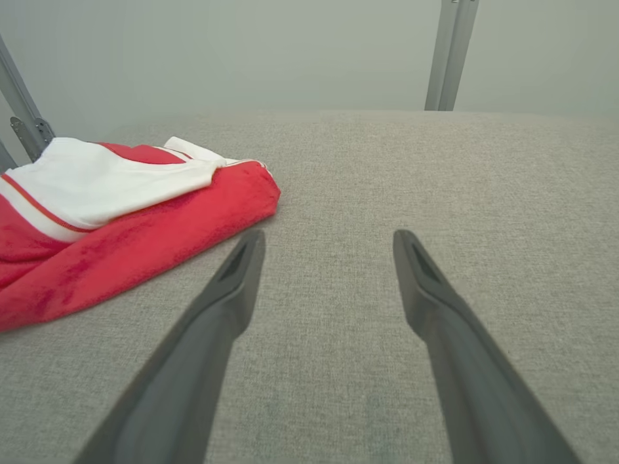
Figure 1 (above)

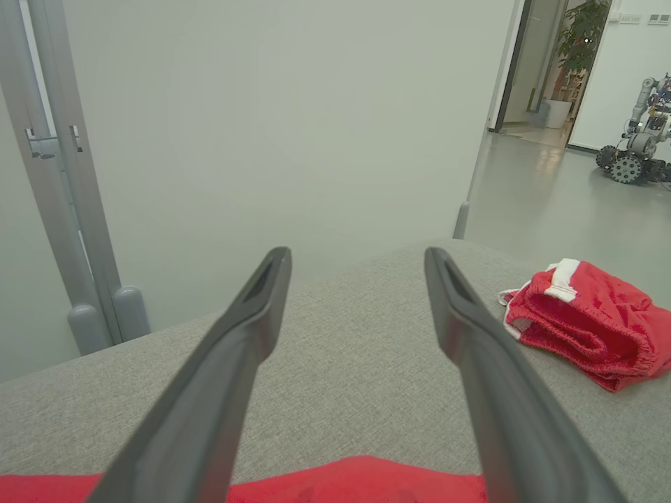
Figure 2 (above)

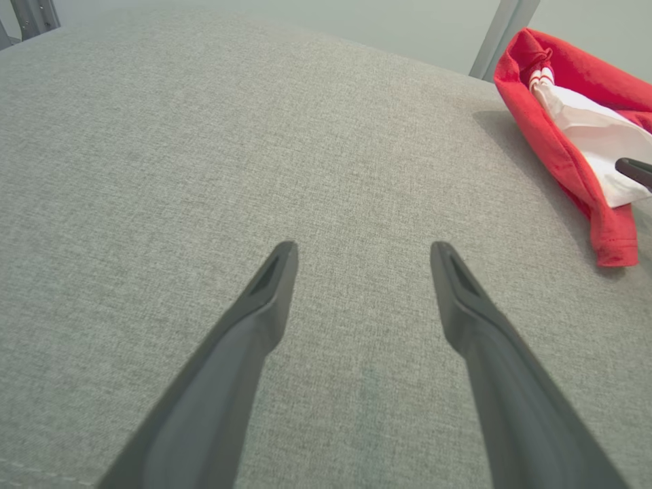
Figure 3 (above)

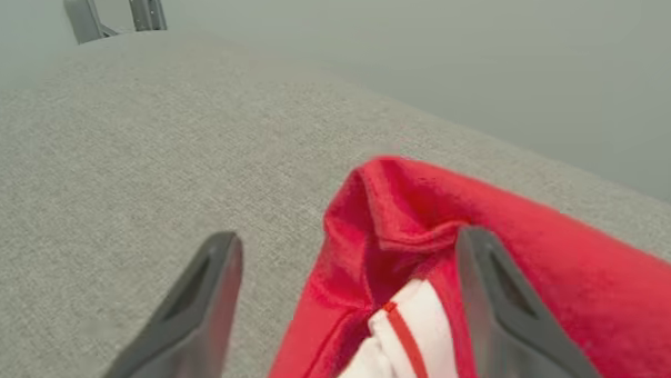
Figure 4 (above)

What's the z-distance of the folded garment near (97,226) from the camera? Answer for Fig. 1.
8.4 inches
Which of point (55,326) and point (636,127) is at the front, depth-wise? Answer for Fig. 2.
point (55,326)
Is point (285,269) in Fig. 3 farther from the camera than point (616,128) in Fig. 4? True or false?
false
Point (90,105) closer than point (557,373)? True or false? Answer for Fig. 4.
false
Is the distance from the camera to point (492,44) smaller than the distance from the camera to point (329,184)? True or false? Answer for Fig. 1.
false
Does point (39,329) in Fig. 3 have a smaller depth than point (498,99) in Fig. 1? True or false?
true
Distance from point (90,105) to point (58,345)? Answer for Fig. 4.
8.1 inches
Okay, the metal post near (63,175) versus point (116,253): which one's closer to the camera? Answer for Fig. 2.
the metal post near (63,175)
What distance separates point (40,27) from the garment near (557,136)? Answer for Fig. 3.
42.6 inches
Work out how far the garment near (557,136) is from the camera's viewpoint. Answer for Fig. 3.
8.9 inches
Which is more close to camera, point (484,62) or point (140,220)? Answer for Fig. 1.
point (140,220)
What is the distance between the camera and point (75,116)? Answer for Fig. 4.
14.0 inches
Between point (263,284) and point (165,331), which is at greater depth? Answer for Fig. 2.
point (165,331)
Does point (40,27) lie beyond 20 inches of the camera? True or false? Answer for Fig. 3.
true
